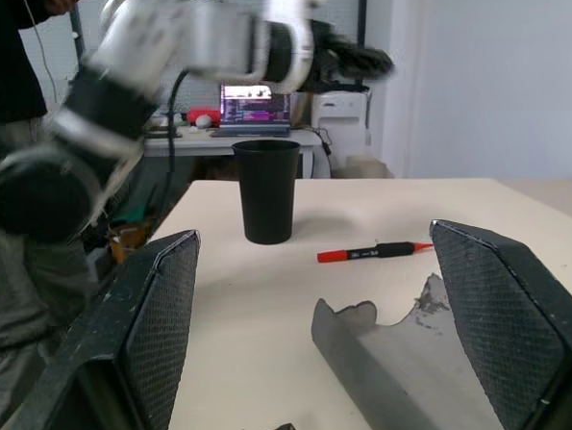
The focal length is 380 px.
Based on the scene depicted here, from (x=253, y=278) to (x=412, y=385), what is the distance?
0.186 m

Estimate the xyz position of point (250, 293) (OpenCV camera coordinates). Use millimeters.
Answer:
(-33, 73, 352)

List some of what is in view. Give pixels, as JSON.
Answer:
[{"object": "black cup", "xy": [268, 191]}]

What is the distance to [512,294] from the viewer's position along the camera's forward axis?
2.67 inches

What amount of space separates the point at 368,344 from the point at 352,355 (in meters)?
0.052

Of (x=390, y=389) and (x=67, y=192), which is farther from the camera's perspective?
(x=67, y=192)

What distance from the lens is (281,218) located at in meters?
0.449

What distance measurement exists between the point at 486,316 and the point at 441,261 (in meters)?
0.022

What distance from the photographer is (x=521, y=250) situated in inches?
2.87

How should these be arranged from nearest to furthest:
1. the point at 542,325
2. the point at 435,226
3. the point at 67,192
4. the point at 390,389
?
the point at 542,325
the point at 435,226
the point at 390,389
the point at 67,192

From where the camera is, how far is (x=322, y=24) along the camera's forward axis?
1.088 feet

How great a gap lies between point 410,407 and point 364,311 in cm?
9.7

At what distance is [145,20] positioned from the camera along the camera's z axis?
0.255 metres

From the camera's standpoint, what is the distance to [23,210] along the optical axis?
0.249m

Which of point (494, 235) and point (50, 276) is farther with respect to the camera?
point (50, 276)

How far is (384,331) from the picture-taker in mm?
293

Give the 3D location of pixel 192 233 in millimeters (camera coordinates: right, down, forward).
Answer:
(-23, 5, 93)

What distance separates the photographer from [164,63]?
0.883 ft
